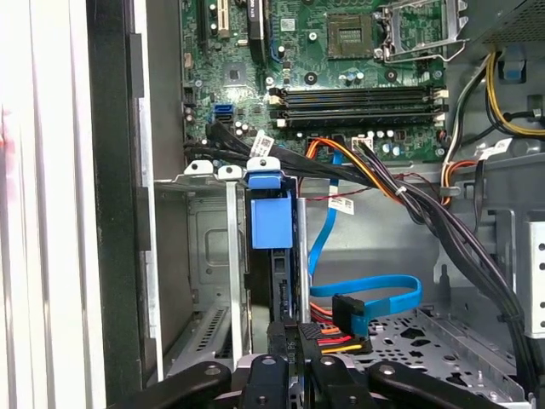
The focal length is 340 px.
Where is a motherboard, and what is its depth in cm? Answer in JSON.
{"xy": [295, 72], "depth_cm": 31.9}
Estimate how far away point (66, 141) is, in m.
0.345
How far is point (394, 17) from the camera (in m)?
0.311
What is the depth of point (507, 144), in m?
0.239
